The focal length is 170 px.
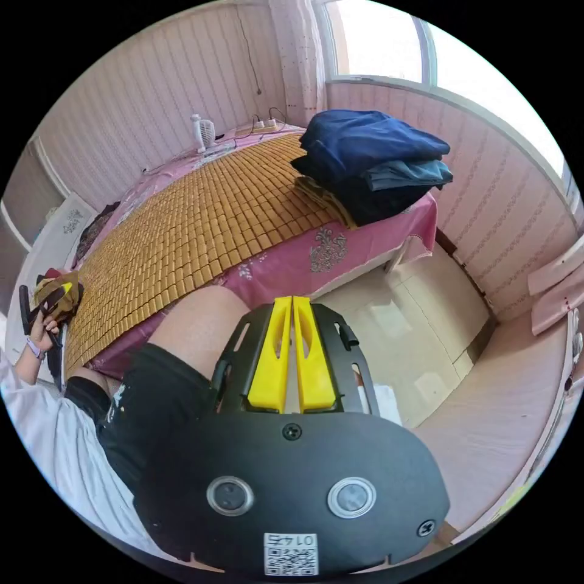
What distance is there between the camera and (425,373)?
0.678 meters

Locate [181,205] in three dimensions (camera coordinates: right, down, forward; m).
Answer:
(-0.455, -0.374, 0.545)

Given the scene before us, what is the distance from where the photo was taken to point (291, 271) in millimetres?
434

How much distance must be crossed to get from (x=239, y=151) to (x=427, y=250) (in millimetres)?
1114

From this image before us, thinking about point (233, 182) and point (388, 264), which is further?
point (388, 264)

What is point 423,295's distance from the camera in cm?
84.5

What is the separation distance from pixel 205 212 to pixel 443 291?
51.48 inches

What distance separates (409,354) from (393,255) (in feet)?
1.674

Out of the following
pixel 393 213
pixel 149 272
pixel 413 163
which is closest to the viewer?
pixel 413 163

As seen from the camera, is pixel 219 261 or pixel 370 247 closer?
pixel 219 261

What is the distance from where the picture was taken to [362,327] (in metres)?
0.826

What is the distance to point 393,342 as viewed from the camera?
771 mm

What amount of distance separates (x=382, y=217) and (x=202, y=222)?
0.497 metres

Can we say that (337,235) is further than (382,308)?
No

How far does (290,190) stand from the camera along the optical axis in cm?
44.8

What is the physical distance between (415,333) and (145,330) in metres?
1.136

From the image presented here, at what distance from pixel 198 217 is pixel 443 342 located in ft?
4.204

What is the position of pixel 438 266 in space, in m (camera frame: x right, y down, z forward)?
(0.986, -0.213, 0.909)

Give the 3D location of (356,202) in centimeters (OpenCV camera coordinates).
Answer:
(13.1, -19.9, 31.2)

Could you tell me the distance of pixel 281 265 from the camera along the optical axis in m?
0.402

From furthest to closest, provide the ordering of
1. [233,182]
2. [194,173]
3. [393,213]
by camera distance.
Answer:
1. [194,173]
2. [233,182]
3. [393,213]

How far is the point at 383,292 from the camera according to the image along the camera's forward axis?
2.906 ft

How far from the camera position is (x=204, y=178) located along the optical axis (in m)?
0.626
